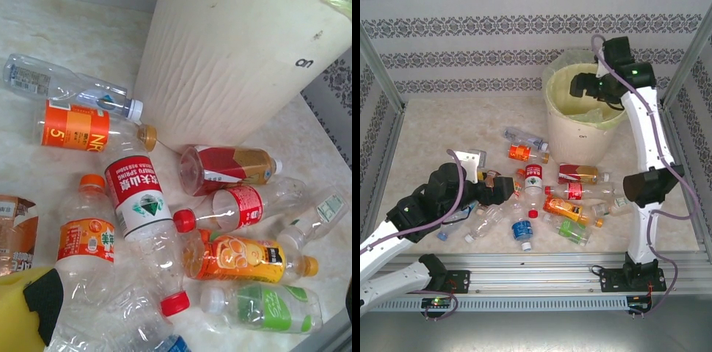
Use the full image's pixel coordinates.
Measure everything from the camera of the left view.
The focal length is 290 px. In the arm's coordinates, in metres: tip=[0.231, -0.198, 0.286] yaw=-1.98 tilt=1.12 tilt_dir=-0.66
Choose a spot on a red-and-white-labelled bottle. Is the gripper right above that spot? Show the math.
Red-and-white-labelled bottle: at (137, 193)
Spot straight below the gripper: (82, 345)
Gap right in the picture ≈ 0.018 m
Gap up in the picture ≈ 0.154 m
Picture right, in the arm's axes = (cos(yaw), sin(yaw)) = (cos(-1.98), sin(-1.98)) = (-0.398, -0.917)
Picture up, in the arm's axes = (-sin(yaw), cos(yaw)) = (0.917, -0.398)
Move = gap right × picture right + gap up × picture up = 0.018 × (-0.398, -0.917) + 0.154 × (0.917, -0.398) = (0.134, -0.078) m
Goal = tip + move = (0.231, -0.198) + (0.134, -0.078) = (0.365, -0.276) m
Length of the move = √(0.134² + (-0.078)²) = 0.155 m
Lined up (within 0.02 m)? 0.155 ≥ 0.02, so no
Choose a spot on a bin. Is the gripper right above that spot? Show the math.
Bin: at (251, 66)
Spot straight below the gripper: (82, 345)
Gap right in the picture ≈ 0.088 m
Gap up in the picture ≈ 0.256 m
Picture right, in the arm's axes = (cos(yaw), sin(yaw)) = (cos(-1.98), sin(-1.98)) = (-0.398, -0.917)
Picture up, in the arm's axes = (-sin(yaw), cos(yaw)) = (0.917, -0.398)
Move = gap right × picture right + gap up × picture up = 0.088 × (-0.398, -0.917) + 0.256 × (0.917, -0.398) = (0.200, -0.183) m
Goal = tip + move = (0.231, -0.198) + (0.200, -0.183) = (0.431, -0.381) m
Length of the move = √(0.200² + (-0.183)²) = 0.271 m
Lined up (within 0.02 m)? 0.271 ≥ 0.02, so no
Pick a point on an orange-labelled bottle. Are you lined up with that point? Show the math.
Orange-labelled bottle: at (74, 135)
Spot straight below the gripper: (82, 345)
Gap right in the picture ≈ -0.068 m
Gap up in the picture ≈ 0.221 m
Picture right, in the arm's axes = (cos(yaw), sin(yaw)) = (cos(-1.98), sin(-1.98)) = (-0.398, -0.917)
Picture up, in the arm's axes = (-sin(yaw), cos(yaw)) = (0.917, -0.398)
Move = gap right × picture right + gap up × picture up = -0.068 × (-0.398, -0.917) + 0.221 × (0.917, -0.398) = (0.230, -0.026) m
Goal = tip + move = (0.231, -0.198) + (0.230, -0.026) = (0.461, -0.224) m
Length of the move = √(0.230² + (-0.026)²) = 0.231 m
Lined up (within 0.02 m)? 0.231 ≥ 0.02, so no
